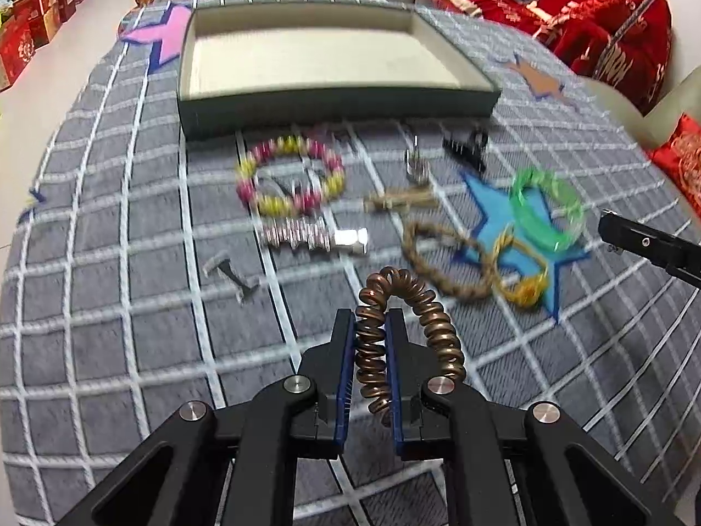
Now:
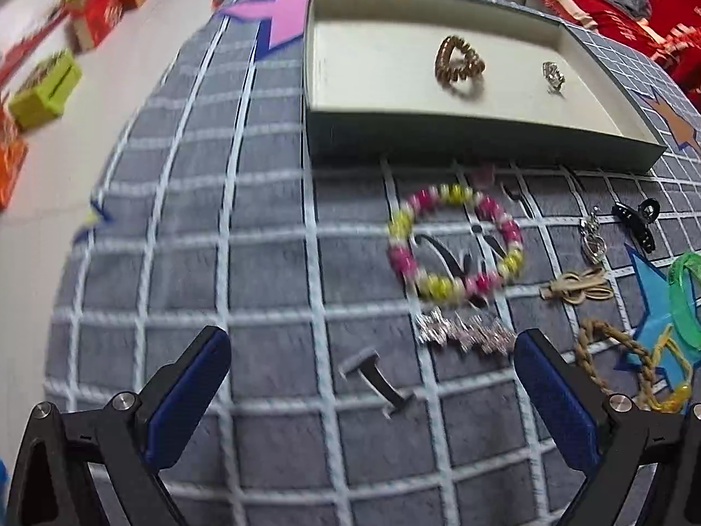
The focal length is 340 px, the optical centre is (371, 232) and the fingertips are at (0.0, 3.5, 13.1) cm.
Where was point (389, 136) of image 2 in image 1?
[240, 112]
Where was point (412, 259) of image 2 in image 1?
[254, 190]
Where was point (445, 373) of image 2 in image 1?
[282, 265]
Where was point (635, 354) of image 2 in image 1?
[468, 247]
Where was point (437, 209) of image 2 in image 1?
[276, 157]
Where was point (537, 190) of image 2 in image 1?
[367, 137]
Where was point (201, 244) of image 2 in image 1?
[109, 203]
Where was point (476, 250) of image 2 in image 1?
[305, 179]
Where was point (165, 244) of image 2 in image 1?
[84, 208]
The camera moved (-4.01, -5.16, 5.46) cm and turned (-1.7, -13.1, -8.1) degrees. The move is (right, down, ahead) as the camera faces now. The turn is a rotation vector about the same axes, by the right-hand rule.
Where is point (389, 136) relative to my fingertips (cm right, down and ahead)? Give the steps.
In image 1: (240, 112)
Lens distortion: too large to triangulate
Depth ≈ 17.6 cm
Right of the camera = (x − centre x) × depth ÷ focal length = (389 − 371) × 17.6 ÷ 340 = 0.9 cm
Down from the camera = (y − centre y) × depth ÷ focal length = (136 − 232) × 17.6 ÷ 340 = -5.0 cm
From the fingertips = (right, down, depth) − fingertips = (0.9, -5.0, 17.6) − (0.0, 3.5, 13.1) = (0.9, -8.5, 4.5) cm
If I closed now, would that point be between the fingertips? no
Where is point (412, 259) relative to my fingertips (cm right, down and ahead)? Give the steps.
In image 1: (254, 190)
Lens distortion: small
Without the rotation = (254, 190) rotated by (1.7, 13.1, 8.1) degrees = (343, 172)
Disparity in y = 172 − 259 = -87 px
Pixels from centre = 172 − 232 = -60 px
Depth = (focal length × move down − pixels from centre × move ahead) ÷ disparity = (340 × (-5.16) − (-60) × 5.46) ÷ (-87) = (-1754.4 − (-327.6)) ÷ (-87) = -1426.8 ÷ (-87) = 16.4 cm
Right of the camera = (x − centre x) × depth ÷ focal length = (412 − 371) × 16.4 ÷ 340 = 2.0 cm
Down from the camera = (y − centre y) × depth ÷ focal length = (259 − 232) × 16.4 ÷ 340 = 1.3 cm
From the fingertips = (right, down, depth) − fingertips = (2.0, 1.3, 16.4) − (0.0, 3.5, 13.1) = (2.0, -2.2, 3.3) cm
If I closed now, would that point be between the fingertips? no
